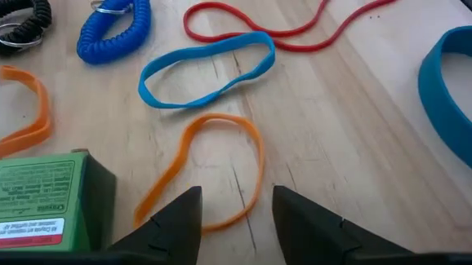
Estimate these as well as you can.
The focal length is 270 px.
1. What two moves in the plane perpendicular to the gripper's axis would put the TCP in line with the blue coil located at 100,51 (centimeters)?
It's 7.6 centimeters to the left and 5.7 centimeters up in the gripper's frame.
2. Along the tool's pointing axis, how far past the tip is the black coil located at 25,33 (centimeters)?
8.0 centimeters more.
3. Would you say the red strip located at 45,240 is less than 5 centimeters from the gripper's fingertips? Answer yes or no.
no
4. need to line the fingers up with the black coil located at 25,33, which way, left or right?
The answer is left.
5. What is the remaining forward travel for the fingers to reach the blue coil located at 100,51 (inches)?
Around 2.4 inches to go.
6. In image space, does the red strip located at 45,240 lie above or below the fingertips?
In the image, the red strip located at 45,240 is below the fingertips.
